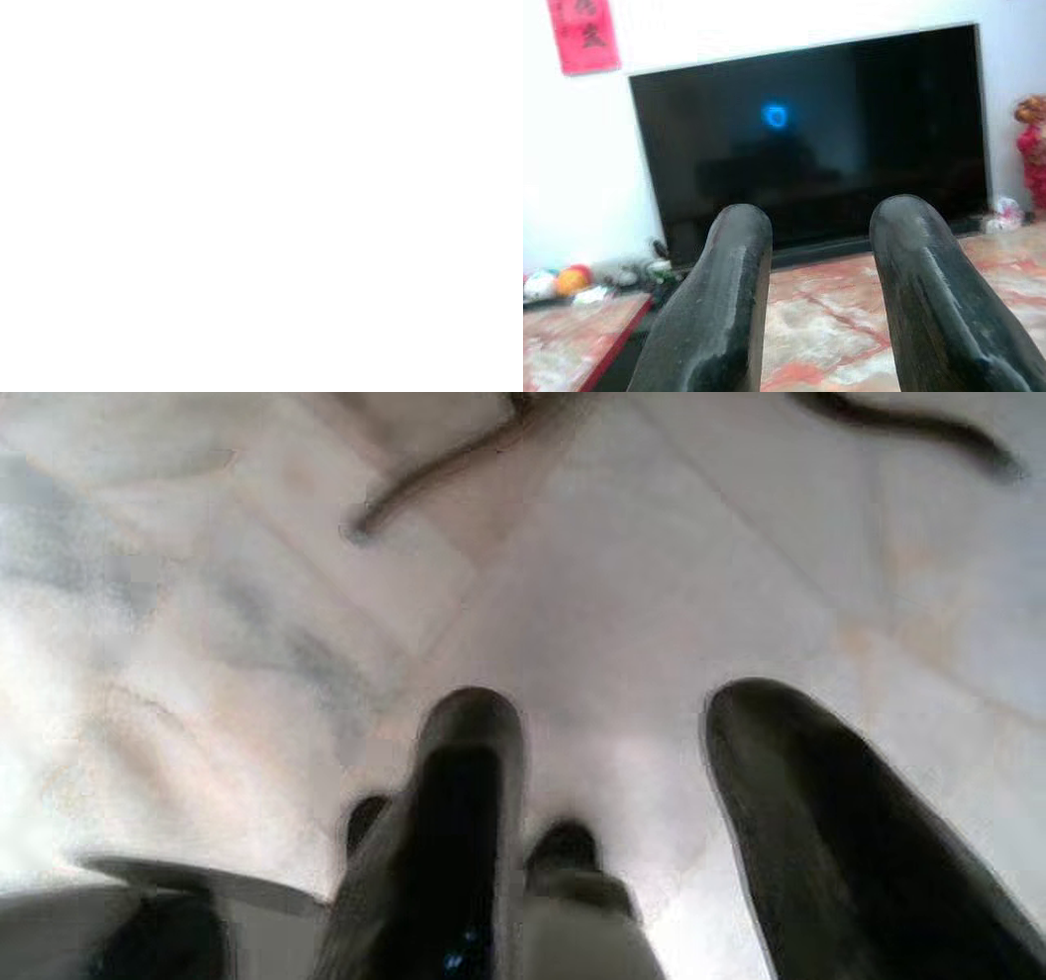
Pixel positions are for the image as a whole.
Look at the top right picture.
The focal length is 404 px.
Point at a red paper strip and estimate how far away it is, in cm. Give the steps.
Pixel: (578, 15)
Edge pixels: (551, 24), (609, 10)
Apparent size = sqrt((609 - 551)**2 + (24 - 10)**2) = 60 px
Physical size ~ 18.6 cm
Distance = focal length * physical size / apparent size = 404 * 18.6 / 60 = 125.2 cm
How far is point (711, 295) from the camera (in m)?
0.065
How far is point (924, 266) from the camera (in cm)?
7.2
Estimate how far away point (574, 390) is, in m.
0.520
